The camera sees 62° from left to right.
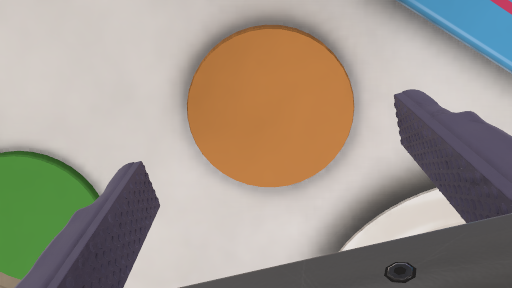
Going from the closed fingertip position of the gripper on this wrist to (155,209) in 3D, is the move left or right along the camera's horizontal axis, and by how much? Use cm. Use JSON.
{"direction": "left", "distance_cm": 5.1}

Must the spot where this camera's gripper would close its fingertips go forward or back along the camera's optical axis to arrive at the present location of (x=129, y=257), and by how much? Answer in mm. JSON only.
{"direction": "back", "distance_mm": 34}

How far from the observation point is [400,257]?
0.068 metres

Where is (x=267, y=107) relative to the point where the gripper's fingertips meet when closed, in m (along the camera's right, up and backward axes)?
(0.000, 0.023, -0.039)

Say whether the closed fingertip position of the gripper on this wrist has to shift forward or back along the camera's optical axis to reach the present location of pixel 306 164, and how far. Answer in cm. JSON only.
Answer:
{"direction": "forward", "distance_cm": 5.1}

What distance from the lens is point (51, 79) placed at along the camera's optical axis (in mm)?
232

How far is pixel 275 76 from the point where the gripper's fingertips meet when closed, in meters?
0.051

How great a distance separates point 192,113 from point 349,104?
8.3 cm

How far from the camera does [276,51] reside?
0.701ft

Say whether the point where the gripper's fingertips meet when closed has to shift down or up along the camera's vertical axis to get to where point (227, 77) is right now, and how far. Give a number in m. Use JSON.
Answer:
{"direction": "up", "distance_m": 0.038}

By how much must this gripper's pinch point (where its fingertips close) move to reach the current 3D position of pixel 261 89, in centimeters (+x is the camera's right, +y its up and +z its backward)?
(-0.3, 3.2, -3.5)

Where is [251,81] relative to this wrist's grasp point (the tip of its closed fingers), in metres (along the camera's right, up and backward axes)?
(-0.009, 0.036, -0.034)

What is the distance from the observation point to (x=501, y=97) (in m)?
0.232

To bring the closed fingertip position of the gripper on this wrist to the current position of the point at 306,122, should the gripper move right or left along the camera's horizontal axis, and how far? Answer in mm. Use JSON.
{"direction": "right", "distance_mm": 21}

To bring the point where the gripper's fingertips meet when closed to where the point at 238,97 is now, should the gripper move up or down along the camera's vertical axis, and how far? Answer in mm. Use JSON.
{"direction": "up", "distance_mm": 28}

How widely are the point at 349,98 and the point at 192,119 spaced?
0.276 ft

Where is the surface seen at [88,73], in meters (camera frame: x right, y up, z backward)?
(-0.091, 0.038, -0.230)

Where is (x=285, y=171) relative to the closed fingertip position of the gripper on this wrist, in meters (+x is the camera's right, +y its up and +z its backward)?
(0.010, -0.012, -0.053)

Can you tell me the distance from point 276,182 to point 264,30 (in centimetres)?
8.5

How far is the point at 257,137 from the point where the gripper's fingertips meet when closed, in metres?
0.046
